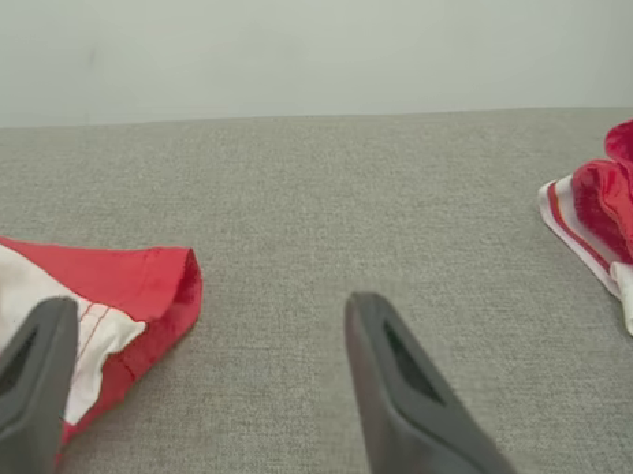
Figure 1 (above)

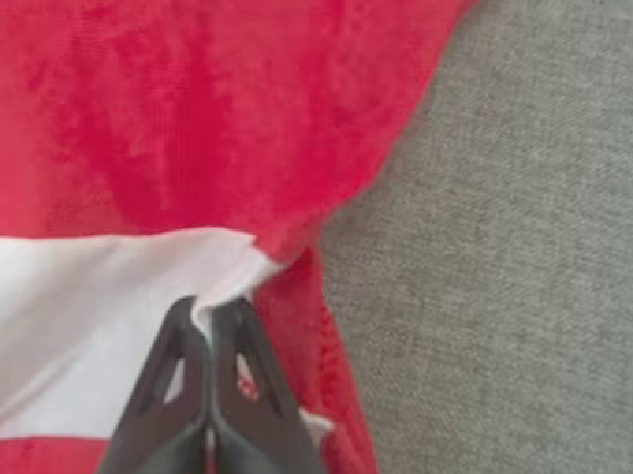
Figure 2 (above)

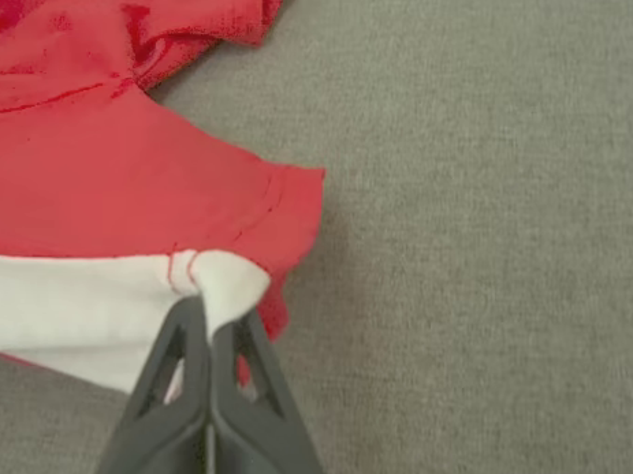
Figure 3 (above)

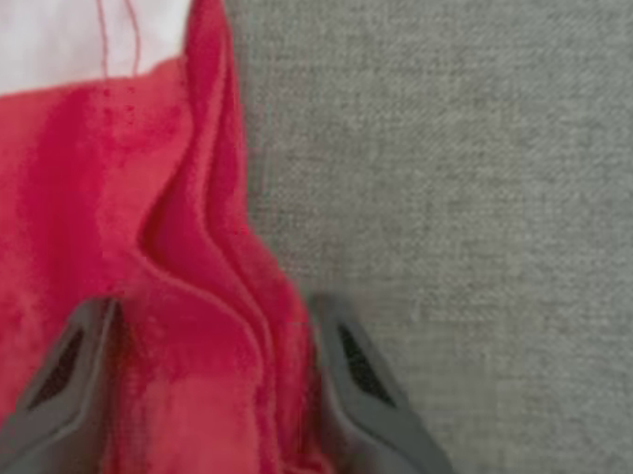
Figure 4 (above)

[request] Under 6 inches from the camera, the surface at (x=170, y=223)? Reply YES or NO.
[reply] YES.
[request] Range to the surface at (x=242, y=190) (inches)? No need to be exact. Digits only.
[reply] 4
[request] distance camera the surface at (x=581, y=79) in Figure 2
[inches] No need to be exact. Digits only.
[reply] 5
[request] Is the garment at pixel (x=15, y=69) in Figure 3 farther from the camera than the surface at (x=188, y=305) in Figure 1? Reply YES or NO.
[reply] YES.
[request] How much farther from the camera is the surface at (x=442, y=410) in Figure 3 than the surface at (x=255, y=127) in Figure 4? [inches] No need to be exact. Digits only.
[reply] 4
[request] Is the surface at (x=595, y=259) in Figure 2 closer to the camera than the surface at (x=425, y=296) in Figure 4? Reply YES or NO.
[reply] NO.
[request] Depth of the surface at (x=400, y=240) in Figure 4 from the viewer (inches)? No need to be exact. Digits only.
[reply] 4
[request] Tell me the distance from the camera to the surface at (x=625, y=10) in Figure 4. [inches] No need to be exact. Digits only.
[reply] 4
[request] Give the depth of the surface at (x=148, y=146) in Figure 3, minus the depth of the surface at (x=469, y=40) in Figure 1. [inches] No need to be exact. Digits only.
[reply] -14
